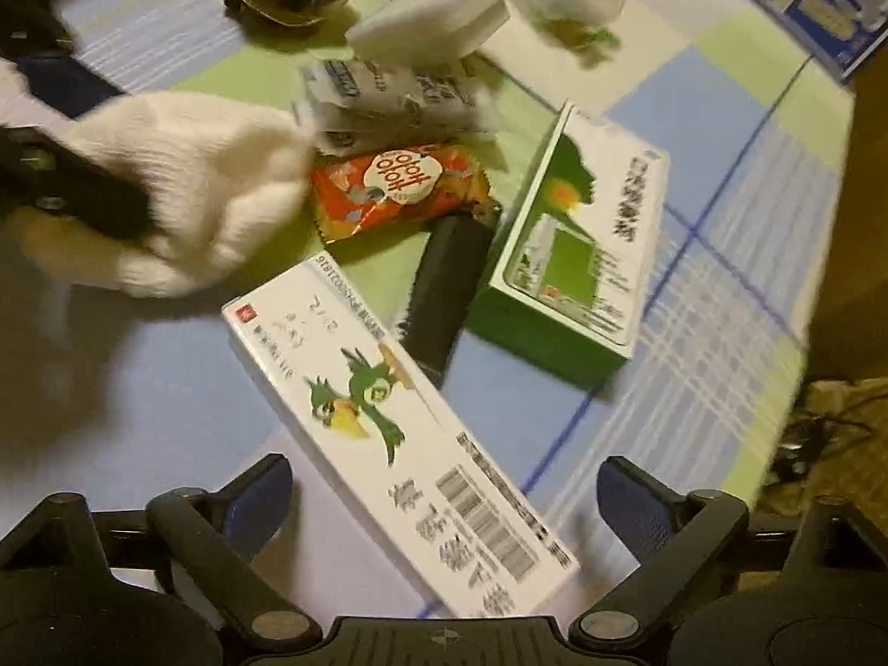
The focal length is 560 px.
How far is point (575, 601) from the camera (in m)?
0.173
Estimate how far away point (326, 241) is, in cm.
19.6
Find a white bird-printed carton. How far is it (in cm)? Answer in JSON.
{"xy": [400, 410], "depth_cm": 15.3}
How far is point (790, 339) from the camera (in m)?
0.252
